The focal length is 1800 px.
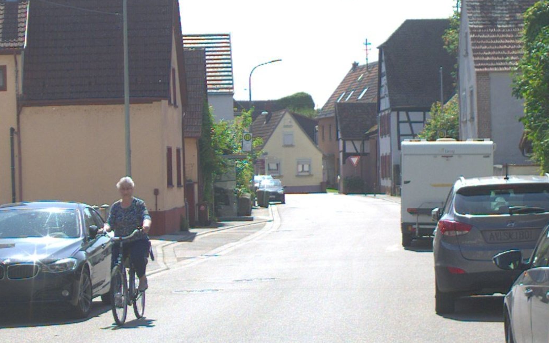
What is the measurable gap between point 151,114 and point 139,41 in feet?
9.29

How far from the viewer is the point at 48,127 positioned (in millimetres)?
58415

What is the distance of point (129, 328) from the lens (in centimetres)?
2103

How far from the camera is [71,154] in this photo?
192 feet

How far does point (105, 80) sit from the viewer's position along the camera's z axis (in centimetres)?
5873

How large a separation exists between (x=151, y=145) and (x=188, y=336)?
130 feet

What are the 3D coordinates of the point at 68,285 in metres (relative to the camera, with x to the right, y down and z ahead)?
(-2.59, 1.42, 22.58)

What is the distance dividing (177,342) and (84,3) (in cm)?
4311

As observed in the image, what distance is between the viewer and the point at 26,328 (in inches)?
865

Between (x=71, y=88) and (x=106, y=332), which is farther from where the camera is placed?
(x=71, y=88)

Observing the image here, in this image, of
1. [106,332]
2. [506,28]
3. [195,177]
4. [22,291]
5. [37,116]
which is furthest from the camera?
[506,28]

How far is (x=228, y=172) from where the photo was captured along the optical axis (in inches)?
3026

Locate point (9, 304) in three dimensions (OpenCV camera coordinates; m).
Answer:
(-3.34, 1.66, 22.57)

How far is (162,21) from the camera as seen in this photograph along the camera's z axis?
60497mm

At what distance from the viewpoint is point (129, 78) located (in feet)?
193

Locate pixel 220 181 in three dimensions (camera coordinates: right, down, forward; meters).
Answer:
(-2.14, 0.38, 72.03)

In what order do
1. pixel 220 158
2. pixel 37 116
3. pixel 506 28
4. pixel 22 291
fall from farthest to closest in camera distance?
pixel 506 28
pixel 220 158
pixel 37 116
pixel 22 291

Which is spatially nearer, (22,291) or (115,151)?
(22,291)

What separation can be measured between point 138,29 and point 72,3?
254 cm

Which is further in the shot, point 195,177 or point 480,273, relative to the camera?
point 195,177

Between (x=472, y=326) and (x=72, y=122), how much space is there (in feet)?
130

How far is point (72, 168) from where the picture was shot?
192 ft

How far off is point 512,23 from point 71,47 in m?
23.3
